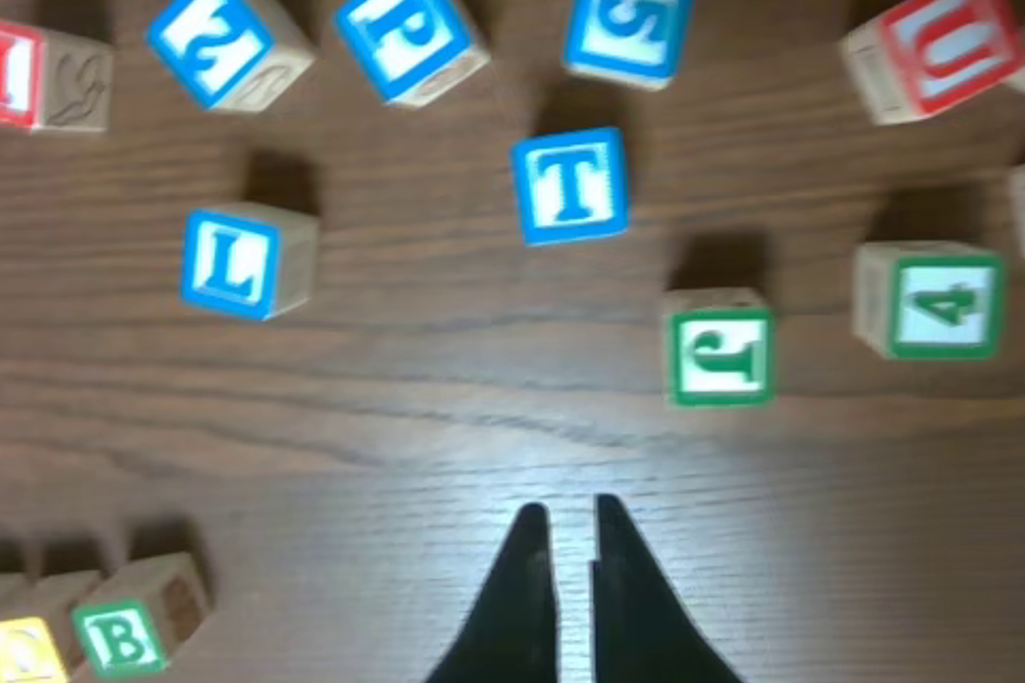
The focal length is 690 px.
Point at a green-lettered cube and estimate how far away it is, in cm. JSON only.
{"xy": [926, 284], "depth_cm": 19.3}
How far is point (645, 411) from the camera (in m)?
0.241
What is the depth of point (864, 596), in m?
0.247
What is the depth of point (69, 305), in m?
0.257
